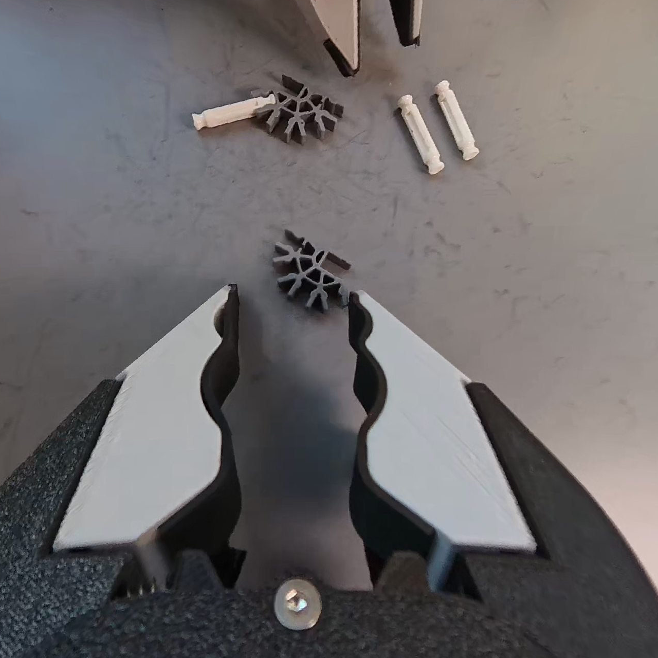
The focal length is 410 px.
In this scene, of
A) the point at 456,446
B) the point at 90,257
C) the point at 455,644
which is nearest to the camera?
the point at 455,644

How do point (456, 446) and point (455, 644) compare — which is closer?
point (455, 644)

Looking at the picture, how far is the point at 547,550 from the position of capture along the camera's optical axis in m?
0.064

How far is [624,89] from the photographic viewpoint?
0.191m

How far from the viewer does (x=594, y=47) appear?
0.634 ft

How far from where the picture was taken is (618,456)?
0.161m

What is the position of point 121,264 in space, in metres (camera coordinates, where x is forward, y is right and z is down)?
(0.150, -0.079, -0.024)

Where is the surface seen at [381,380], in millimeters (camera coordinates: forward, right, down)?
(97, 11, 12)

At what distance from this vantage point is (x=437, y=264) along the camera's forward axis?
0.166m

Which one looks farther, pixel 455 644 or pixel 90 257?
pixel 90 257

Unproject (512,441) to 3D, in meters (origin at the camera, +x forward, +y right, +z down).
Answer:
(0.082, 0.035, 0.022)

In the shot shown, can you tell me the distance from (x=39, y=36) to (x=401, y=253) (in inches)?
6.73

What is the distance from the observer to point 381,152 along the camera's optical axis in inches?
6.77

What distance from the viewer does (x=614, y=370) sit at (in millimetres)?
167

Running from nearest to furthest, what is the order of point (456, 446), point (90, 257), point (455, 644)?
point (455, 644)
point (456, 446)
point (90, 257)

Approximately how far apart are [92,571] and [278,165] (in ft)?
0.488

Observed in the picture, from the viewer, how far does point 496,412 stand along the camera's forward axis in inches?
3.50

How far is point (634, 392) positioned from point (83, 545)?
0.186 metres

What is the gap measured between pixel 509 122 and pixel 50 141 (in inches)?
7.31

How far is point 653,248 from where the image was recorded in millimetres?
178

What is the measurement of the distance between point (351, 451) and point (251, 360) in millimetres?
49

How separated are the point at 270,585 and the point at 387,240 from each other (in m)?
0.132
